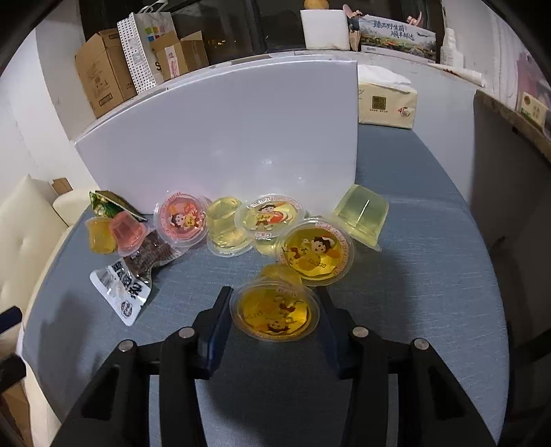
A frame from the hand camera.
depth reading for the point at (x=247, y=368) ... 11 centimeters
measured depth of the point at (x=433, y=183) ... 18 centimeters
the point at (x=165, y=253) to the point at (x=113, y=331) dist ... 9 centimeters
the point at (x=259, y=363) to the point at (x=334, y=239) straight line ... 8 centimeters
